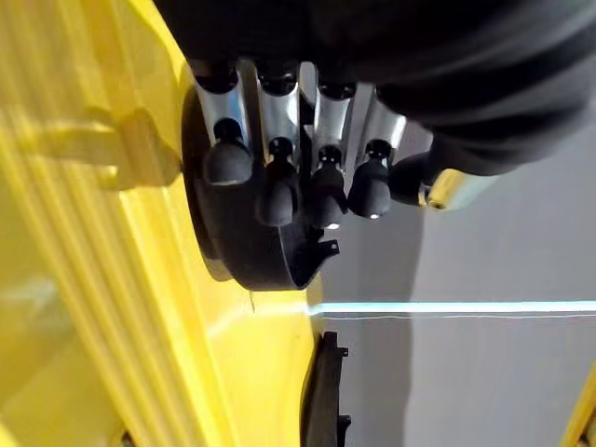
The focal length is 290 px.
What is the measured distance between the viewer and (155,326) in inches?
6.17

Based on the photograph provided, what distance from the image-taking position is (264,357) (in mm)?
268

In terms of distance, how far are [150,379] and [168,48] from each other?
17.5cm

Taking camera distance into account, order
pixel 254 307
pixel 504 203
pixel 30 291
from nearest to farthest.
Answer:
pixel 30 291 → pixel 254 307 → pixel 504 203

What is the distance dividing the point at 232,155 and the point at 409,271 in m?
0.74

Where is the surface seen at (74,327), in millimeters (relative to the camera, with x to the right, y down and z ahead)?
(-130, 50, 166)

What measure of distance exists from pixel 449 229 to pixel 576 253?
1.003 feet

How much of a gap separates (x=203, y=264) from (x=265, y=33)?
0.430 feet

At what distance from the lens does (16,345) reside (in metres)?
0.14

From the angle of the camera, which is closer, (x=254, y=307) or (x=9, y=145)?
(x=9, y=145)

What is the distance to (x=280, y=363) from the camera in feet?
1.06

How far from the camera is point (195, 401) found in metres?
0.18

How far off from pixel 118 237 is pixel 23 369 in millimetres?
85

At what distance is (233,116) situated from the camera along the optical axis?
0.10 m

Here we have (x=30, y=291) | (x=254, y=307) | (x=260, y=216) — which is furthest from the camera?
(x=254, y=307)

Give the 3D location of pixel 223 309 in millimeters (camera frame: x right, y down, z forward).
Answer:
(-52, 45, 189)

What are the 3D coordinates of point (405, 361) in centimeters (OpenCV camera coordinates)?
(29.1, 35.1, 84.2)

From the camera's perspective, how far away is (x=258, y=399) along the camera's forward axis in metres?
0.25

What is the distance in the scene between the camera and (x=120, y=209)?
13.3 centimetres

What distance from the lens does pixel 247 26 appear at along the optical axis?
0.06 meters

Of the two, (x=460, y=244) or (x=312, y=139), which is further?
(x=460, y=244)

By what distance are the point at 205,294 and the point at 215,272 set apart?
0.01 metres

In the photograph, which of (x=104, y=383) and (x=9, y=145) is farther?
(x=104, y=383)
